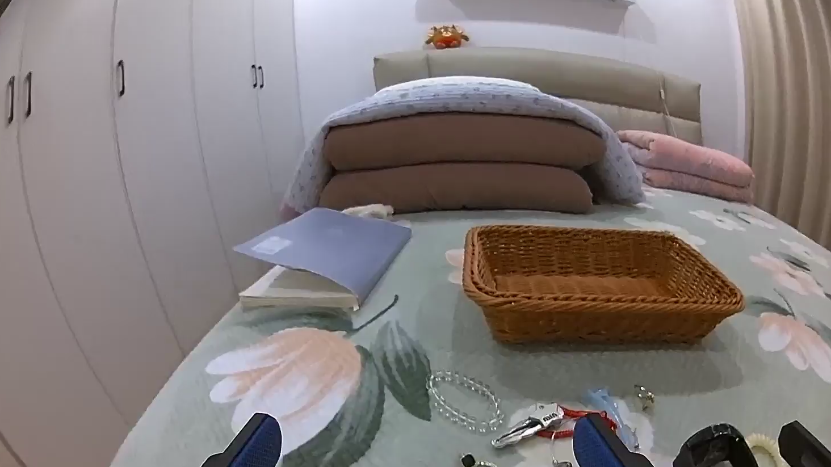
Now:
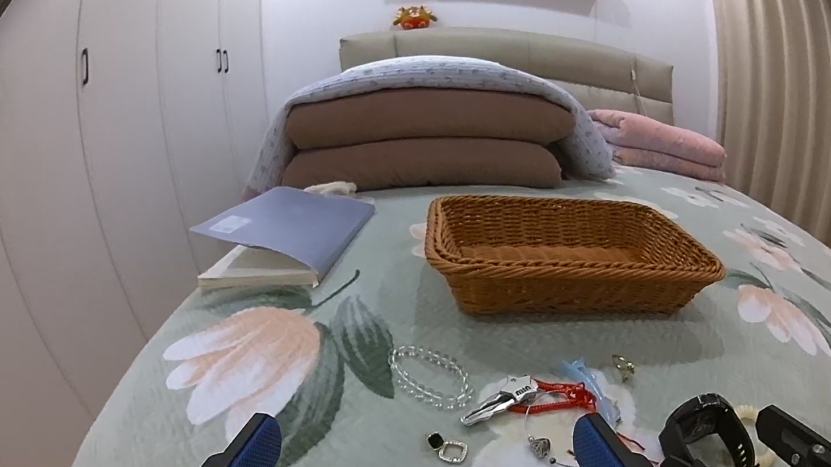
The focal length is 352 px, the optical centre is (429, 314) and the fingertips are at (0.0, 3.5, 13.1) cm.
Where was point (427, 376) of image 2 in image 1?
[462, 400]
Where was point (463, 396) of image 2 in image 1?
[495, 421]
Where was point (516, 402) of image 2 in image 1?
[543, 427]
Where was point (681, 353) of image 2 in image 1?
[701, 382]
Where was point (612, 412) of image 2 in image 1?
[630, 438]
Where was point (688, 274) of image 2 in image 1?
[710, 307]
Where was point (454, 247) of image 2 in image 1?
[489, 278]
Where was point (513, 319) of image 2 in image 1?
[544, 348]
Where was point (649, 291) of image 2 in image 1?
[672, 323]
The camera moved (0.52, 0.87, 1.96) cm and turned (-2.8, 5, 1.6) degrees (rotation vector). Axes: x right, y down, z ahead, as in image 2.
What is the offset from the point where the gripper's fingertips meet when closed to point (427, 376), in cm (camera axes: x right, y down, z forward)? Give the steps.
Match in image 1: (462, 400)
Lens distortion: small
Corrected for the turn = (462, 400) rotated by (2.8, -5, -1.6) degrees = (433, 381)
Disparity in x = 433 − 427 = 6 px, too small to triangulate
Estimated depth ≈ 24.8 cm
Right of the camera = (x − centre x) × depth ÷ focal length = (427 − 429) × 24.8 ÷ 352 = -0.1 cm
Down from the camera = (y − centre y) × depth ÷ focal length = (376 − 314) × 24.8 ÷ 352 = 4.4 cm
Offset = (right, down, depth) − fingertips = (-0.1, 4.4, 24.8) − (0.0, 3.5, 13.1) = (-0.1, 0.9, 11.7) cm
Between the fingers? no
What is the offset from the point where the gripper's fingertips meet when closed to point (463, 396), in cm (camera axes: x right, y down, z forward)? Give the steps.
Match in image 1: (495, 421)
Lens distortion: small
Corrected for the turn = (495, 421) rotated by (2.8, -5, -1.6) degrees = (466, 400)
Disparity in y = 400 − 396 = 4 px, too small to triangulate
Estimated depth ≈ 22.9 cm
Right of the camera ≈ 2.2 cm
Down from the camera ≈ 5.5 cm
Offset = (right, down, depth) − fingertips = (2.2, 5.5, 22.9) − (0.0, 3.5, 13.1) = (2.2, 2.0, 9.8) cm
Between the fingers? no
